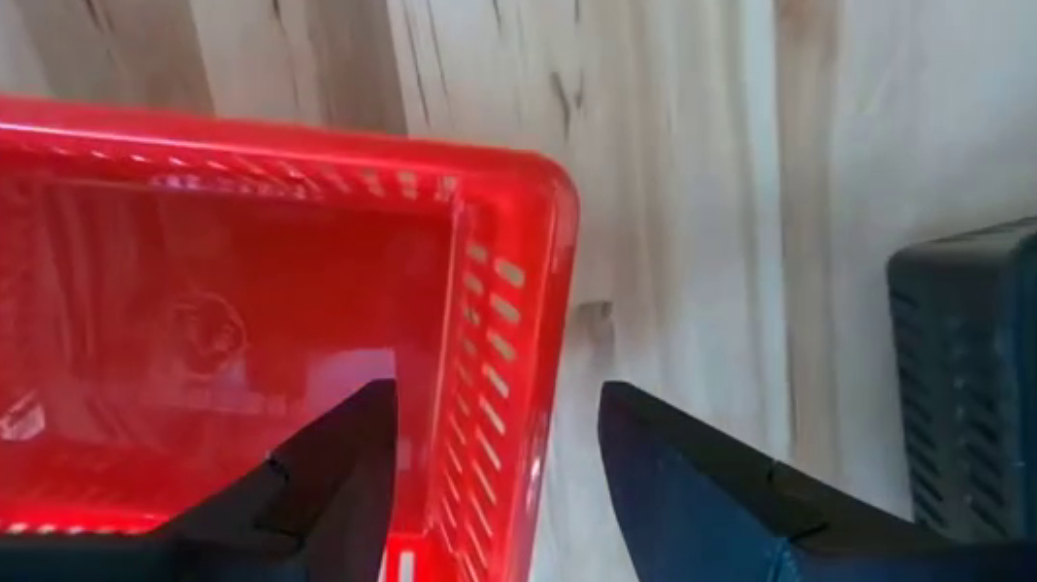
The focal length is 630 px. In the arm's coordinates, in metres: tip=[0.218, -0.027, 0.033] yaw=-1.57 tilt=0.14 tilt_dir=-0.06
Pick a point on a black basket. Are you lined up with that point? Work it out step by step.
Black basket: pixel (981, 280)
Going straight down, the gripper lands at: (511, 411)
Error right in the picture ≈ 0.102 m
Error up in the picture ≈ 0.018 m
Picture right, in the arm's axes = (cos(yaw), sin(yaw)) = (cos(-1.57), sin(-1.57)) = (0.001, -1.000)
Picture up, in the arm's axes = (-sin(yaw), cos(yaw)) = (1.000, 0.001)
Move = error right * picture right + error up * picture up = 0.102 * (0.001, -1.000) + 0.018 * (1.000, 0.001) = (0.018, -0.102) m
Goal = tip + move = (0.218, -0.027) + (0.018, -0.102) = (0.236, -0.129) m
Length of the move = sqrt(0.018^2 + (-0.102)^2) = 0.104 m
Lined up (within 0.02 m)? 0.104 >= 0.02, so no
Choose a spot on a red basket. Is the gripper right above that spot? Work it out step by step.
Red basket: pixel (131, 280)
Going straight down, the gripper lands at: (511, 411)
Error right in the picture ≈ -0.088 m
Error up in the picture ≈ 0.016 m
Picture right, in the arm's axes = (cos(yaw), sin(yaw)) = (cos(-1.57), sin(-1.57)) = (0.001, -1.000)
Picture up, in the arm's axes = (-sin(yaw), cos(yaw)) = (1.000, 0.001)
Move = error right * picture right + error up * picture up = -0.088 * (0.001, -1.000) + 0.016 * (1.000, 0.001) = (0.016, 0.088) m
Goal = tip + move = (0.218, -0.027) + (0.016, 0.088) = (0.234, 0.061) m
Length of the move = sqrt(0.016^2 + 0.088^2) = 0.089 m
Lined up (within 0.02 m)? 0.089 >= 0.02, so no
